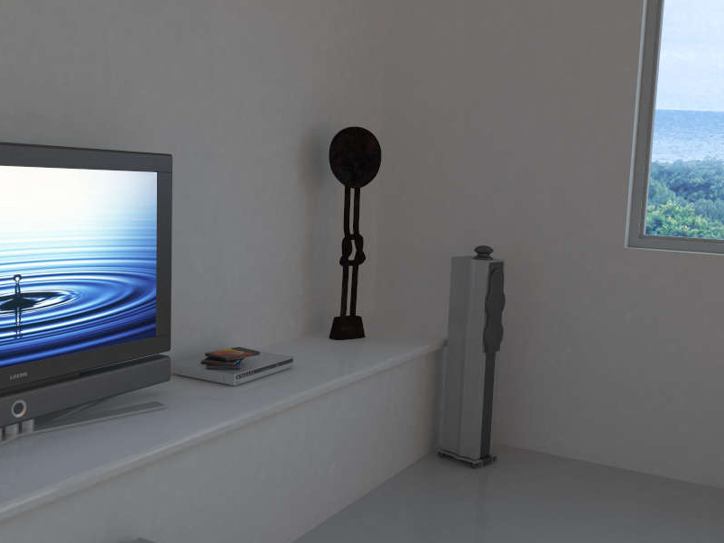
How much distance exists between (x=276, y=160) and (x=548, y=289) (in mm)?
1672

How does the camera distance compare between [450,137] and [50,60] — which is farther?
[450,137]

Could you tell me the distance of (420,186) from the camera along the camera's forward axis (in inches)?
189

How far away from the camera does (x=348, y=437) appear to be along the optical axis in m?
3.64

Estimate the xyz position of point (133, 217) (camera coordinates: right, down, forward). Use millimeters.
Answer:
(-816, -191, 2866)

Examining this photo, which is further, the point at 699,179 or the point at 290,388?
the point at 699,179

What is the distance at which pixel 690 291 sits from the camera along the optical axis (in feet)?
13.4

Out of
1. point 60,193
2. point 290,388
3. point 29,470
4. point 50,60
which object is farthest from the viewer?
point 290,388

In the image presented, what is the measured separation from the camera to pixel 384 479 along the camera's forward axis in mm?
4009

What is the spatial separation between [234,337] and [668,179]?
7.89 ft

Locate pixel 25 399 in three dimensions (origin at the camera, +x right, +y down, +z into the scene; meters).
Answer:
(-1.06, 0.40, 2.53)

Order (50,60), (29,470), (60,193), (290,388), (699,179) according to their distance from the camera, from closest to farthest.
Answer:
(29,470), (60,193), (50,60), (290,388), (699,179)

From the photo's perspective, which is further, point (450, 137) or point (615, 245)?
point (450, 137)

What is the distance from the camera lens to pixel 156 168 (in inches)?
116

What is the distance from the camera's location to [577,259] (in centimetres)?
437

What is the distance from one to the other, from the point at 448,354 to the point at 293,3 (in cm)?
199

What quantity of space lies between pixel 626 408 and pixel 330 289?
1.75 meters

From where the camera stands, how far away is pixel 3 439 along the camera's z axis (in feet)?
8.09

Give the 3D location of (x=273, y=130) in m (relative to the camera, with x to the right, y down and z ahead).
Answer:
(-0.44, -0.69, 3.95)

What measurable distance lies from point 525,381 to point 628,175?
128 centimetres

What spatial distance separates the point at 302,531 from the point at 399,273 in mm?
1943

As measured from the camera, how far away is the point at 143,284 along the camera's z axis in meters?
2.94

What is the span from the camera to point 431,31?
4.69m
